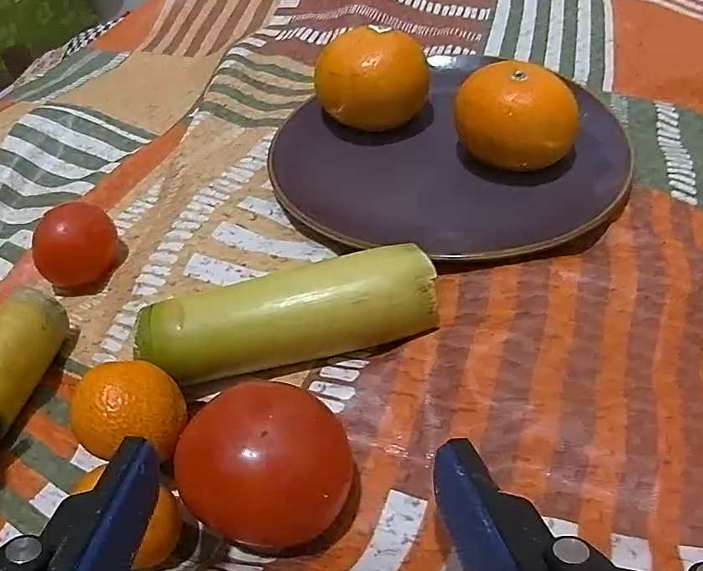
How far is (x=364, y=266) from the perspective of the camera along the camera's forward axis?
0.588 feet

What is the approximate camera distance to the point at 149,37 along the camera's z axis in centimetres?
44.1

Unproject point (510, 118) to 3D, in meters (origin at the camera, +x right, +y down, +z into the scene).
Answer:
(0.075, -0.078, 0.225)

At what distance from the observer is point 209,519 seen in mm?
121

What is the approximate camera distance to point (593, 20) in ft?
1.186

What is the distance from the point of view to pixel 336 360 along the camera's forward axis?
18.4cm

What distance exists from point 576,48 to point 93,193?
368 millimetres

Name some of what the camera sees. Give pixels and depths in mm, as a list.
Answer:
- smaller tomato (74, 243): 222 mm
- large tomato (264, 464): 120 mm
- purple plate (391, 204): 252 mm

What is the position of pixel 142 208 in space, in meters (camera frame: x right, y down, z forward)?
(-0.120, -0.046, 0.280)

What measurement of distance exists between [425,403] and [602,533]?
72 mm

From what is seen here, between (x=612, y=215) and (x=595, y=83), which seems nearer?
(x=612, y=215)

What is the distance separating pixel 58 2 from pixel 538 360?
163.3cm

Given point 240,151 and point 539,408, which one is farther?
point 240,151

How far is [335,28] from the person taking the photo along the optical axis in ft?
1.298

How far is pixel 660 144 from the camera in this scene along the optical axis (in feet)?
0.843

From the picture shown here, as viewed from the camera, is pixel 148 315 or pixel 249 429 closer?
pixel 249 429

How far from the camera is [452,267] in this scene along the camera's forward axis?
20.7 centimetres

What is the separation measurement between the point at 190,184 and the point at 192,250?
5.5cm
